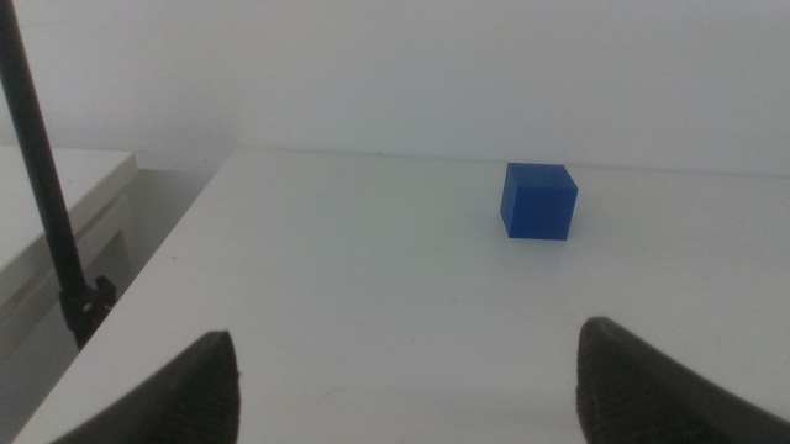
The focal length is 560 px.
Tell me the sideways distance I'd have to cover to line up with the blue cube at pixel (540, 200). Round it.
5 in right.
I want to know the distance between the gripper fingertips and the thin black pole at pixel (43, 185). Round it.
17 in.
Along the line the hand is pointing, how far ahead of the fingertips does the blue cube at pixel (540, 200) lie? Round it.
13 in.
